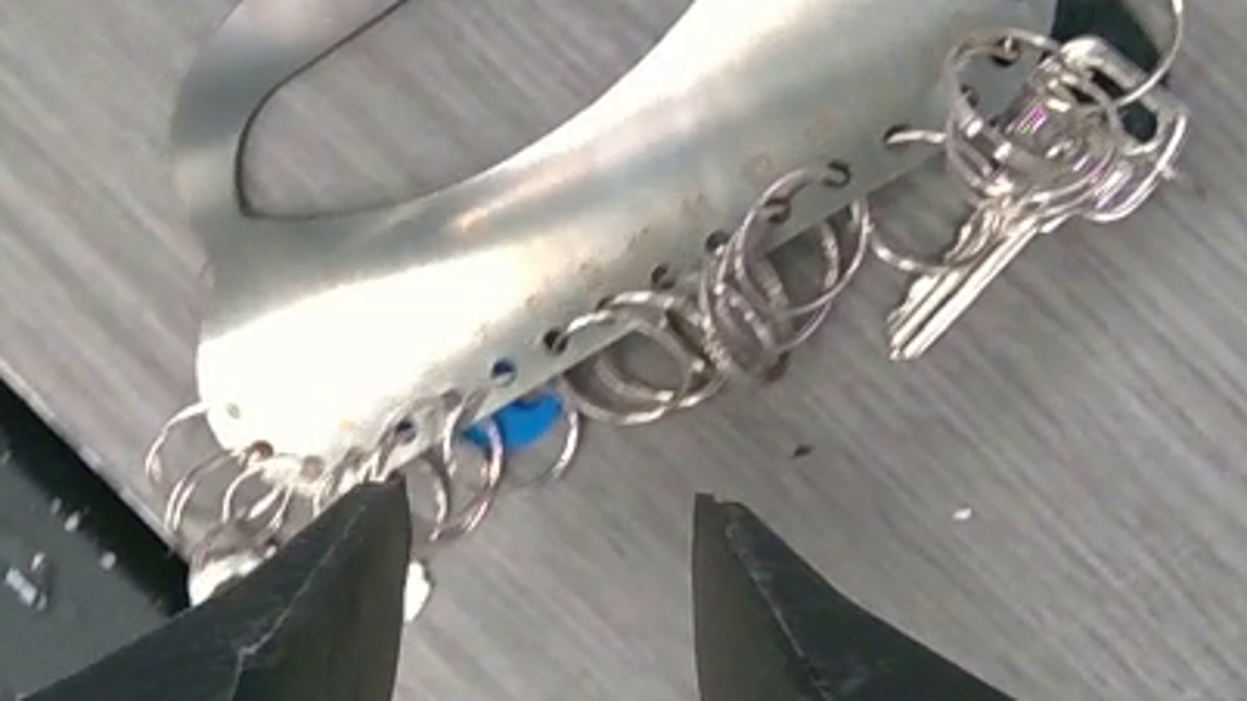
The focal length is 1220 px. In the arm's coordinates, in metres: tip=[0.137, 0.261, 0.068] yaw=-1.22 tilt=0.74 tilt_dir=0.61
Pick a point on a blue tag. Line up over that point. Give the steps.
Blue tag: at (525, 429)
Where the gripper would land: (625, 436)
Error right in the image ≈ -0.017 m
Error up in the image ≈ 0.001 m
Image right, in the arm's axes = (cos(yaw), sin(yaw)) = (cos(-1.22), sin(-1.22)) = (0.344, -0.939)
Image up, in the arm's axes = (-sin(yaw), cos(yaw)) = (0.939, 0.344)
Move = error right × image right + error up × image up = -0.017 × (0.344, -0.939) + 0.001 × (0.939, 0.344) = (-0.005, 0.016) m
Goal = tip + move = (0.137, 0.261) + (-0.005, 0.016) = (0.132, 0.277) m
Distance to move = √((-0.005)² + 0.016²) = 0.017 m
Already lined up (within 0.02 m)? 0.017 < 0.02, so yes
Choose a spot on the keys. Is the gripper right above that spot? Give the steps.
Keys: at (956, 283)
Where the gripper would land: (625, 436)
Error right in the image ≈ 0.051 m
Error up in the image ≈ 0.027 m
Image right, in the arm's axes = (cos(yaw), sin(yaw)) = (cos(-1.22), sin(-1.22)) = (0.344, -0.939)
Image up, in the arm's axes = (-sin(yaw), cos(yaw)) = (0.939, 0.344)
Move = error right × image right + error up × image up = 0.051 × (0.344, -0.939) + 0.027 × (0.939, 0.344) = (0.043, -0.039) m
Goal = tip + move = (0.137, 0.261) + (0.043, -0.039) = (0.180, 0.222) m
Distance to move = √(0.043² + (-0.039)²) = 0.058 m
Lined up (within 0.02 m)? 0.058 ≥ 0.02, so no
